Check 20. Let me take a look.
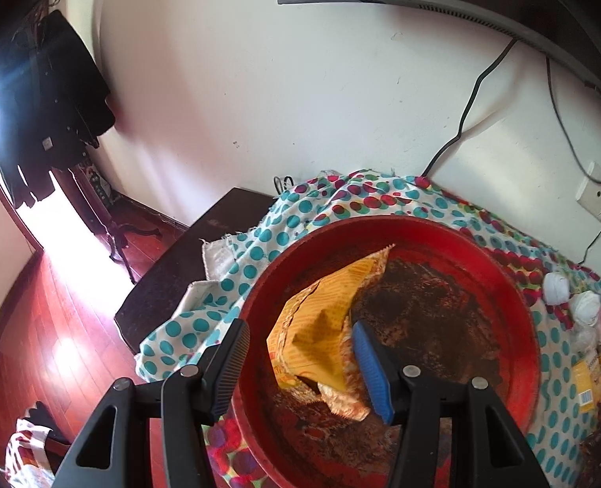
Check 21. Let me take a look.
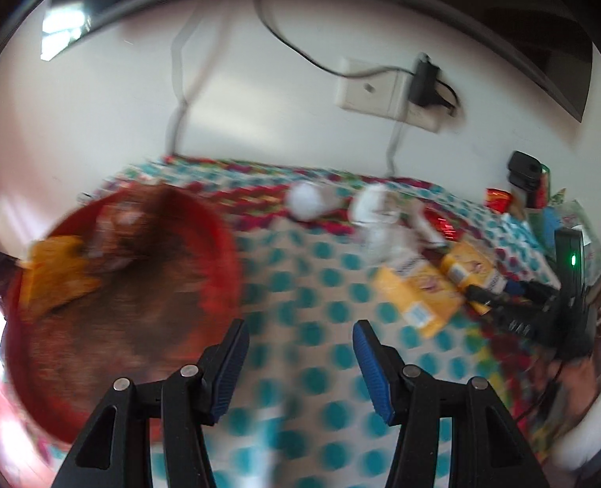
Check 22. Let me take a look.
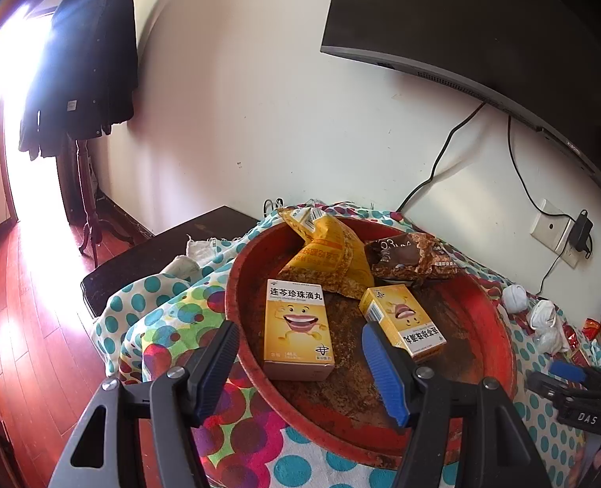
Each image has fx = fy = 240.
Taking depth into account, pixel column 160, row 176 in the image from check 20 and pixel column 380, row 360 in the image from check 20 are 111.6 cm apart.
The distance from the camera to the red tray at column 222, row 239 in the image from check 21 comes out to 23.2 cm.
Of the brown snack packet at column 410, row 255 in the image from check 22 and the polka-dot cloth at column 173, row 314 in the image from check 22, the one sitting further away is the brown snack packet.
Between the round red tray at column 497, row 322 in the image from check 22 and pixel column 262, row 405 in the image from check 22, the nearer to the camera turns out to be pixel column 262, row 405 in the image from check 22.
